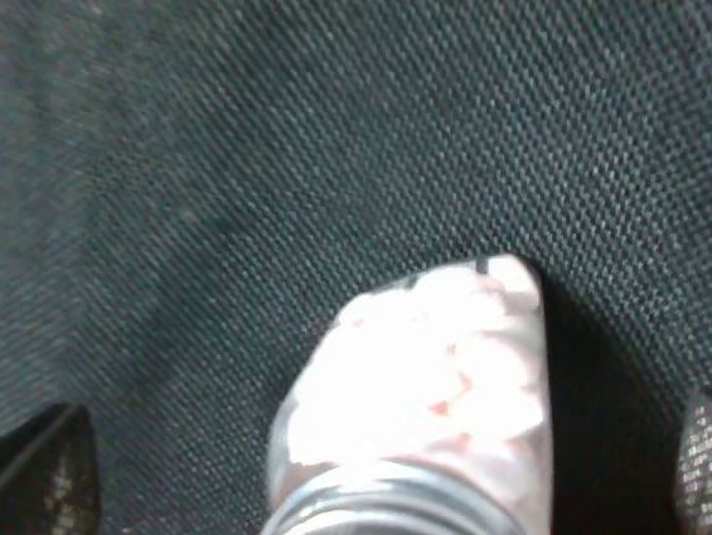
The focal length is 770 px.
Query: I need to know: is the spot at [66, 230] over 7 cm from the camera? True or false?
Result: true
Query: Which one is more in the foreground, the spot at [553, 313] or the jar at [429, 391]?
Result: the jar at [429, 391]
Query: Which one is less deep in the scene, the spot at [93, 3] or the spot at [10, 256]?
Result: the spot at [93, 3]
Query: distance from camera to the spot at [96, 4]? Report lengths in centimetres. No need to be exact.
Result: 14 cm
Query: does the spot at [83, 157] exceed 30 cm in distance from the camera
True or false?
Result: false
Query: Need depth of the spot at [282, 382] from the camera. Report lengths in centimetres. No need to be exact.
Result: 16 cm
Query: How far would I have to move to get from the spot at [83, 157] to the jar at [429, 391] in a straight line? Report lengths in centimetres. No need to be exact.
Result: 9 cm
